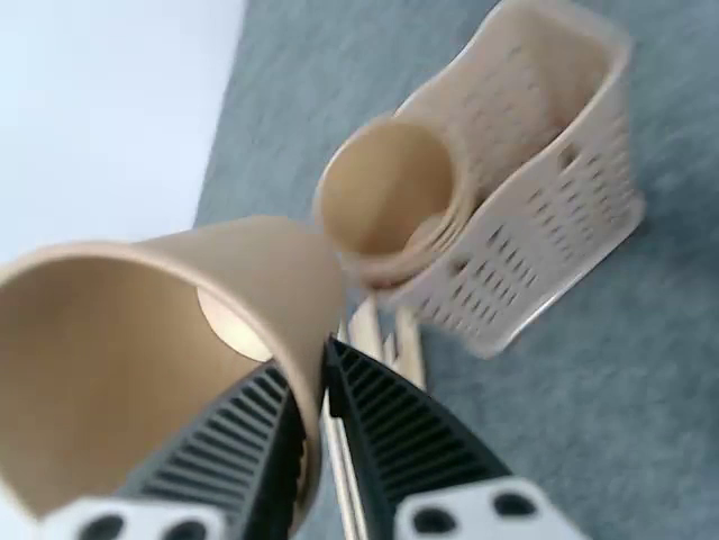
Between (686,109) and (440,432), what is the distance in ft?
1.003

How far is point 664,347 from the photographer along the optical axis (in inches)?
11.33

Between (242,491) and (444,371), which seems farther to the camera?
(444,371)

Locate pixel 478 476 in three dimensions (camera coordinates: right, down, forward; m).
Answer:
(0.021, 0.035, 0.084)

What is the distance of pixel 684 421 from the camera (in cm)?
27.7

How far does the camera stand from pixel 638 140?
0.312m

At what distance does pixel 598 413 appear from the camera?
0.965 feet

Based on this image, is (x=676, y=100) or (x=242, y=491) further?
(x=676, y=100)

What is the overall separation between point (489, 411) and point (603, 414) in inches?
2.50

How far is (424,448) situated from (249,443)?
0.031 metres

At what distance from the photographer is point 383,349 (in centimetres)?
34.9

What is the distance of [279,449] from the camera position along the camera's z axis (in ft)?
0.307

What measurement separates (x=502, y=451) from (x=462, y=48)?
276mm

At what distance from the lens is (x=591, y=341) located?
302 millimetres

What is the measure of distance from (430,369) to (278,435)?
25.0 cm

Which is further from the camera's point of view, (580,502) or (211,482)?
(580,502)

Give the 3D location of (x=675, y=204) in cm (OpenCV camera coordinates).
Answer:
(19.0, -3.6, 29.9)

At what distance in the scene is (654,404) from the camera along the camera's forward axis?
285 mm

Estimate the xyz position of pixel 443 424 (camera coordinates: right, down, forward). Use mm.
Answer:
(18, 30, 97)

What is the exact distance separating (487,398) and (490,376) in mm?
14

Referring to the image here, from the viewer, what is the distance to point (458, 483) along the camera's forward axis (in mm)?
82
